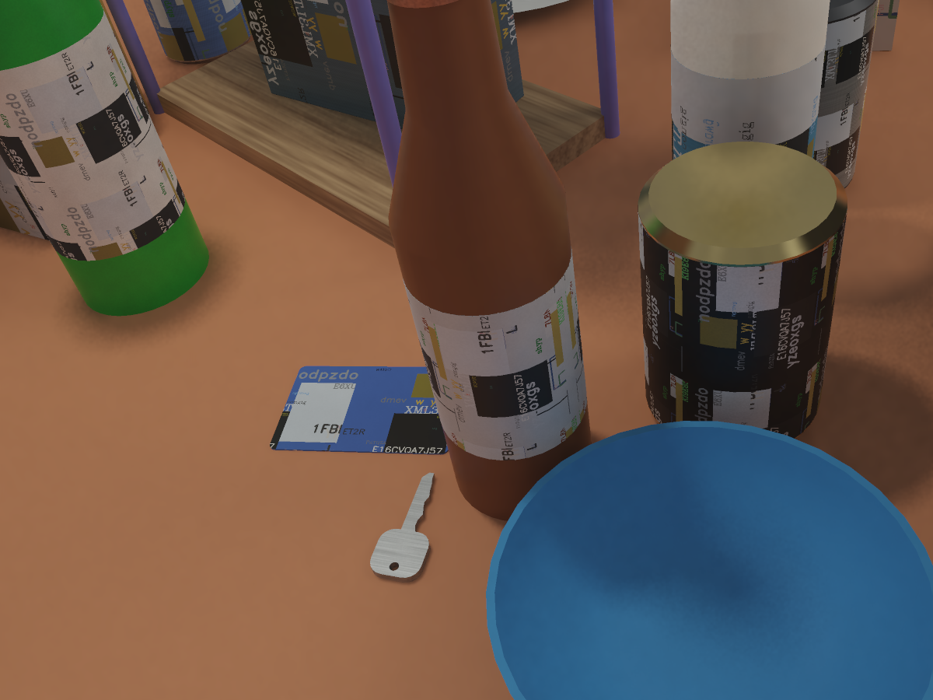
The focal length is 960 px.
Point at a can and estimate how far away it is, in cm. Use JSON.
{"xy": [739, 285], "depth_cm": 33.2}
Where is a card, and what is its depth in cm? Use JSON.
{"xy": [361, 411], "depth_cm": 45.2}
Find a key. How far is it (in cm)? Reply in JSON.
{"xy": [405, 541], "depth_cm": 39.1}
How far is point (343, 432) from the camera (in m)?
0.44
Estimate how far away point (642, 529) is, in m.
0.37
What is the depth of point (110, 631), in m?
0.39
